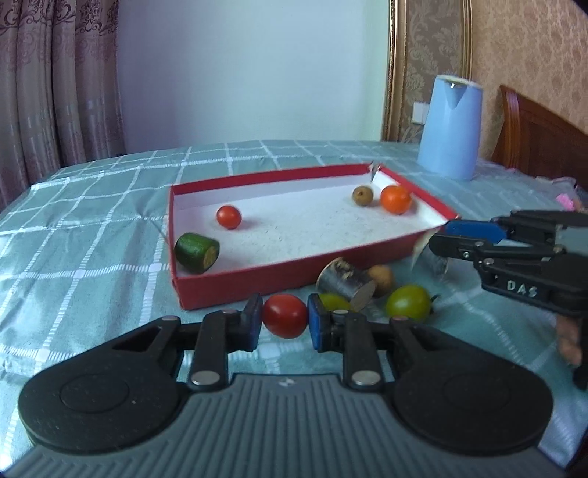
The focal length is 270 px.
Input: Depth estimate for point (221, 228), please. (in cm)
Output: 29.8
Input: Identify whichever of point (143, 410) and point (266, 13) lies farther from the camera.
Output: point (266, 13)
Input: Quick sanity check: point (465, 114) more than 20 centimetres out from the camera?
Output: Yes.
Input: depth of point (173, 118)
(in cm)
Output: 110.8
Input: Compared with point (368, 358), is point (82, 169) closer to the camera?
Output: No.
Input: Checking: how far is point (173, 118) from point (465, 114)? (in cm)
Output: 114.9
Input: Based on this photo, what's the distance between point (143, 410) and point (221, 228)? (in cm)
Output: 26.1
